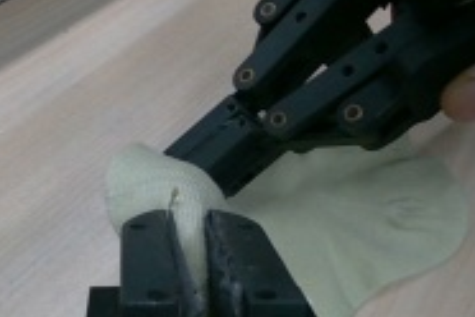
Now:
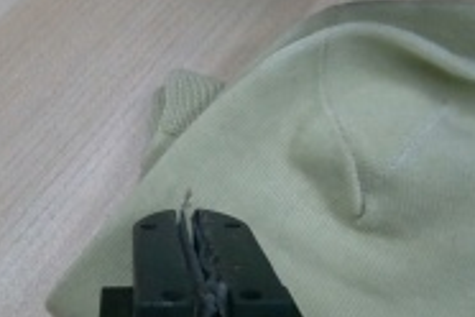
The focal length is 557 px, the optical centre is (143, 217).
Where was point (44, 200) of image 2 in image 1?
[161, 141]
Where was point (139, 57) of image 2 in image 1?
[221, 71]
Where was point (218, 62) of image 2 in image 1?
hidden
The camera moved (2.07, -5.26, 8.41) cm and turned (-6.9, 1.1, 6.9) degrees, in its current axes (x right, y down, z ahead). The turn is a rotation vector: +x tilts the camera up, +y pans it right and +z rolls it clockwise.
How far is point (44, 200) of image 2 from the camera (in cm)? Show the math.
Same point in image 1: (161, 141)
Lens distortion: small
Corrected for the turn = (161, 141) rotated by (6.9, -1.1, -6.9) degrees = (137, 70)
Disparity in y = 70 − 200 = -130 px
Pixels from centre = 70 − 217 = -147 px
Depth = (focal length × move down − pixels from centre × move ahead) / disparity = (557 × (-5.26) − (-147) × 8.41) / (-130) = (-2929.82 − (-1236.27)) / (-130) = -1693.55 / (-130) = 13.0 cm
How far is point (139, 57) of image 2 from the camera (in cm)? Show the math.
Same point in image 1: (221, 71)
Lens distortion: small
Corrected for the turn = (221, 71) rotated by (6.9, -1.1, -6.9) degrees = (190, -11)
Disparity in y = -11 − 57 = -68 px
Pixels from centre = -11 − 217 = -228 px
Depth = (focal length × move down − pixels from centre × move ahead) / disparity = (557 × (-5.26) − (-228) × 8.41) / (-68) = (-2929.82 − (-1917.48)) / (-68) = -1012.34 / (-68) = 14.9 cm
